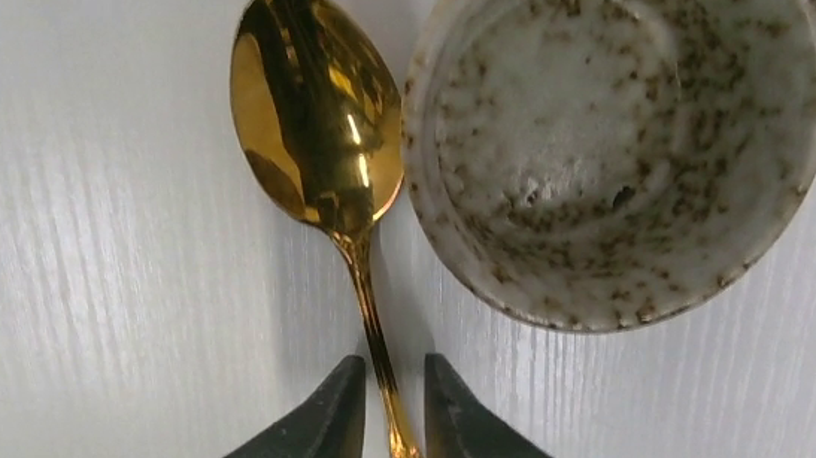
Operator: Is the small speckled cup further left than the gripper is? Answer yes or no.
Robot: no
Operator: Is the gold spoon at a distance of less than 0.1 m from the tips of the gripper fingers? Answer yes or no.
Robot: yes
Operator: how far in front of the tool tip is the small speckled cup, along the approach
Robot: 0.032 m
